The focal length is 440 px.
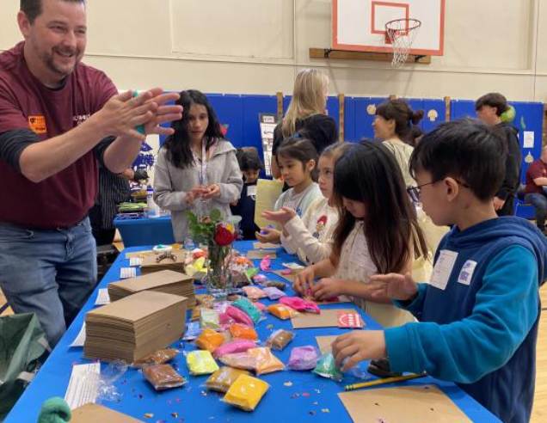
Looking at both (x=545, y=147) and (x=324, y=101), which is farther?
(x=545, y=147)

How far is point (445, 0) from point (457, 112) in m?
2.04

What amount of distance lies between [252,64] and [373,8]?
217cm

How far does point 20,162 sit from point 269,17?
645cm

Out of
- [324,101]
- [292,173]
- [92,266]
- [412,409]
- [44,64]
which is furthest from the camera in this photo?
[324,101]

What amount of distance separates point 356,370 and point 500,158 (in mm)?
650

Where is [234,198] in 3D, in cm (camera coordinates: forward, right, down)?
(290, -26, -9)

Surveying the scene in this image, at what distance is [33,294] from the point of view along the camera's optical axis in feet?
5.59

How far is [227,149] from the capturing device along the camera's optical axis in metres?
2.97

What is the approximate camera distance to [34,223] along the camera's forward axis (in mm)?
1739

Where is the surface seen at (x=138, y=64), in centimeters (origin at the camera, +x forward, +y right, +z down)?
(663, -204, -223)

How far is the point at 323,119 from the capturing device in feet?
10.1

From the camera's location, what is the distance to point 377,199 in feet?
5.49

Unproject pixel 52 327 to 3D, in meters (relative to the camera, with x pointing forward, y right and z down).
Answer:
(1.71, -0.86, 0.46)

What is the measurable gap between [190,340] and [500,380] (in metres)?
0.84

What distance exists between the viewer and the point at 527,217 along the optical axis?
7.82m

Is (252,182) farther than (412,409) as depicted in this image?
Yes

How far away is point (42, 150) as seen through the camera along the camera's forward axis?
1.39 metres

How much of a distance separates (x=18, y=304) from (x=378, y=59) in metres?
7.15

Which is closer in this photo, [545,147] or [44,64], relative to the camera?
[44,64]

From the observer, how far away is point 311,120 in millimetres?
3078

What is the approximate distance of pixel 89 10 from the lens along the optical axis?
632cm

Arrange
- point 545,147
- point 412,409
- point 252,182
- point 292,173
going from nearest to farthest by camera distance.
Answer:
1. point 412,409
2. point 292,173
3. point 252,182
4. point 545,147
